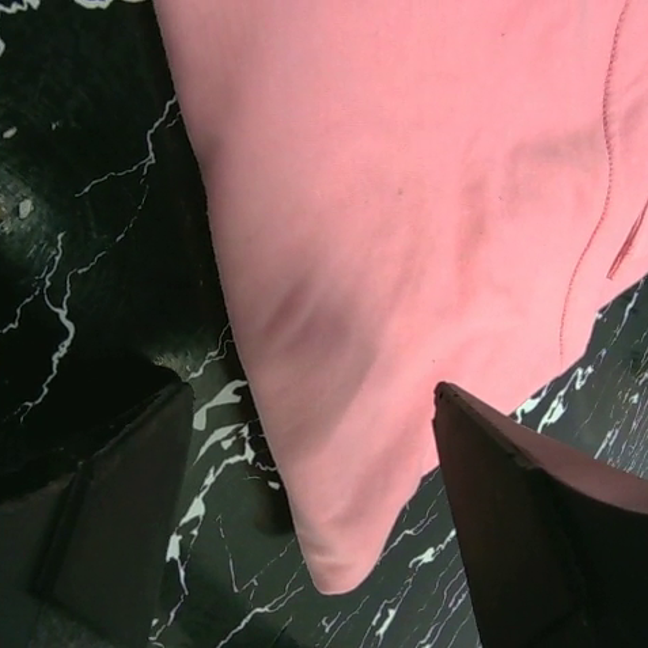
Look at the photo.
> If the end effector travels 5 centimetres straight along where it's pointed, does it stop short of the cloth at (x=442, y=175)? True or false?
true
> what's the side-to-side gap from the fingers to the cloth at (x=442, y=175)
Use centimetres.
right: 4.6 centimetres
